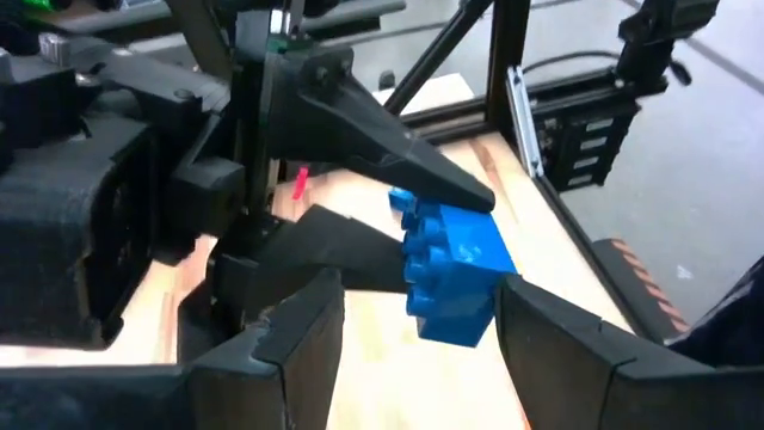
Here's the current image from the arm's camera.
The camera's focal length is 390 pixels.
What's the fingertip-to-target distance if the target is the blue block near 455,250? No need to be exact. Answer in a sentence.
The separation between the fingertips and the blue block near 455,250 measures 14 mm.
